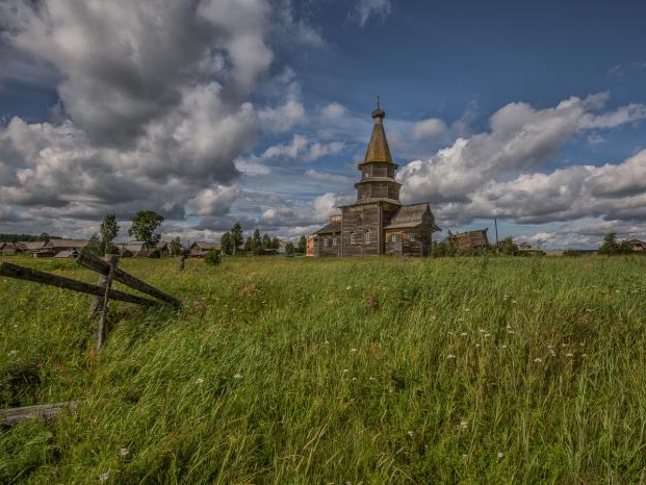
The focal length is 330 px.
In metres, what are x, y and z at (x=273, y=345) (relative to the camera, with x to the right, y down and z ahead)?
(-0.70, 1.48, 4.74)

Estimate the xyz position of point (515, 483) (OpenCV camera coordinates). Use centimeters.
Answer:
(141, 176, 232)

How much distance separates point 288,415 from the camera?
3.25 metres

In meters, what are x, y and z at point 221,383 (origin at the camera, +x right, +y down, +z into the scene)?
(-1.15, 1.61, 3.79)

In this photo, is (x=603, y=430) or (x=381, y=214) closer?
(x=603, y=430)

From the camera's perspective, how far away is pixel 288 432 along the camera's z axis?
302 cm

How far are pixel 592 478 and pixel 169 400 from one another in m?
3.61

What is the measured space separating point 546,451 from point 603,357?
2.03 metres

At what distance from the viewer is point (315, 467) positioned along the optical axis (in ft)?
8.51

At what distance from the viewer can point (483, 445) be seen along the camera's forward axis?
2744 millimetres

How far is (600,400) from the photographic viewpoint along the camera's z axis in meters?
3.07

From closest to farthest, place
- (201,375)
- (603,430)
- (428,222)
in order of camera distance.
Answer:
1. (603,430)
2. (201,375)
3. (428,222)

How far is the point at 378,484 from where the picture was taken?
2389mm

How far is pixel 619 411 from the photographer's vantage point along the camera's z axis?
2850 mm

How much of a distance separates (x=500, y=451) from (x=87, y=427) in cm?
364

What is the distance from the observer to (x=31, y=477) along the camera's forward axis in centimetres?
260

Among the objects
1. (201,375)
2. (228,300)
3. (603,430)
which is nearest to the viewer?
(603,430)

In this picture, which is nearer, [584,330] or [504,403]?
[504,403]

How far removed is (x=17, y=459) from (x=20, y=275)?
2637 mm

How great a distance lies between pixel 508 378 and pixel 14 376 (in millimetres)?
5844

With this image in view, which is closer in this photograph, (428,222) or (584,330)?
(584,330)

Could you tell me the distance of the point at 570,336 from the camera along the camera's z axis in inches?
174

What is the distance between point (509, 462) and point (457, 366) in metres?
1.26
